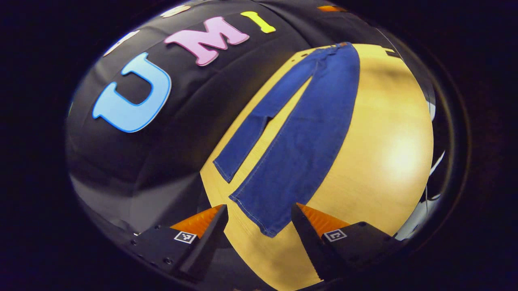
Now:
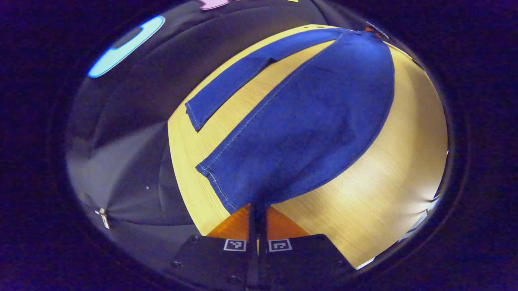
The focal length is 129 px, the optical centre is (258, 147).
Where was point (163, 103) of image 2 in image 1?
[195, 155]
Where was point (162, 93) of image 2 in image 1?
[193, 148]
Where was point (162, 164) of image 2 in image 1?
[200, 203]
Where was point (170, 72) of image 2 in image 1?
[197, 132]
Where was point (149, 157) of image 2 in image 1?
[188, 198]
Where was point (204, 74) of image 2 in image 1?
[222, 130]
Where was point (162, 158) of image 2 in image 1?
[199, 198]
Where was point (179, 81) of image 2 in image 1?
[205, 138]
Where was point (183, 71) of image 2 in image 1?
[206, 131]
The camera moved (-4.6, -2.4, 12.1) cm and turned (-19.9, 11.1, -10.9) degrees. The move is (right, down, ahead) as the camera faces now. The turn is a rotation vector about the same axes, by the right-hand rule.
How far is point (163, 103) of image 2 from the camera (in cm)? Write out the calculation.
In image 1: (195, 155)
Lens distortion: too large to triangulate
Estimated depth ~ 33.4 cm
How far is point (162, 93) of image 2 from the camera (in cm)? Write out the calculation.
In image 1: (193, 148)
Lens distortion: too large to triangulate
Estimated depth ~ 29.7 cm
